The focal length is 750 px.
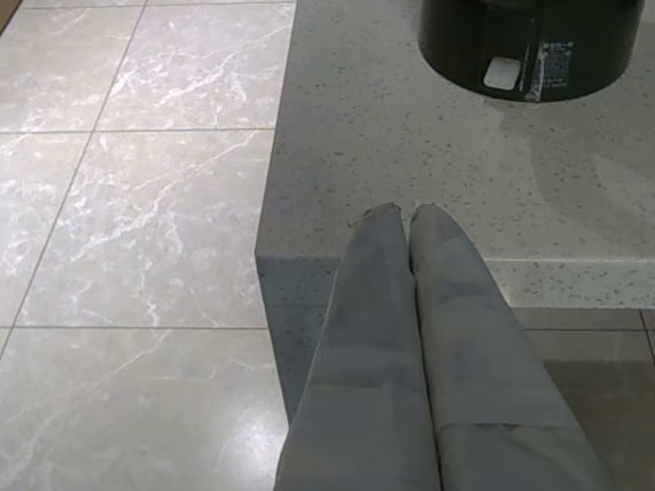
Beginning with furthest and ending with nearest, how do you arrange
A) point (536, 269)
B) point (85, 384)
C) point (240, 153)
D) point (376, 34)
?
point (240, 153), point (85, 384), point (376, 34), point (536, 269)

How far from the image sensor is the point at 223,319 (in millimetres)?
1448

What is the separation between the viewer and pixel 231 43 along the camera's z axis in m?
2.189

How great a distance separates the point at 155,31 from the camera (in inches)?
89.56

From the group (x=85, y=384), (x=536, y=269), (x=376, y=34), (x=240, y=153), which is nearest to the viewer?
(x=536, y=269)

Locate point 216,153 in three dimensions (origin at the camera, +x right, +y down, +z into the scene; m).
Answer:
(-0.270, -0.224, 1.827)

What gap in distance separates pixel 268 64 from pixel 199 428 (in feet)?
3.780

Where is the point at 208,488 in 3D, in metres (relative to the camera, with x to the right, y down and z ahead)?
(-0.193, 0.393, 1.197)

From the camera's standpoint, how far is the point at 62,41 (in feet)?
7.435

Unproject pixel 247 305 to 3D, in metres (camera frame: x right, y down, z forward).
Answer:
(-0.157, 0.118, 1.465)

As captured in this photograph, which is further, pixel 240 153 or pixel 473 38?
pixel 240 153

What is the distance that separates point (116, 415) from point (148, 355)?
0.136m

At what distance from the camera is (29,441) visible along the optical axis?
1279 mm

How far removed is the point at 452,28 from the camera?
0.439 m

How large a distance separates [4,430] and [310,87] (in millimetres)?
1081

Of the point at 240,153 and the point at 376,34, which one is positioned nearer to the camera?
the point at 376,34

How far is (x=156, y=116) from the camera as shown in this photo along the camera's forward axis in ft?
6.419

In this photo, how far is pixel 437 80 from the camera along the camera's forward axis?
0.471 metres

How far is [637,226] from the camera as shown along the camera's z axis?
377 mm

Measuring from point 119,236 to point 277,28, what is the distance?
91.3 cm

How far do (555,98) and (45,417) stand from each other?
1.141 m

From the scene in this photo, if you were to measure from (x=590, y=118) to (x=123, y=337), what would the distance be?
1158 mm

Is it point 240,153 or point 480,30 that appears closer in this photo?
point 480,30
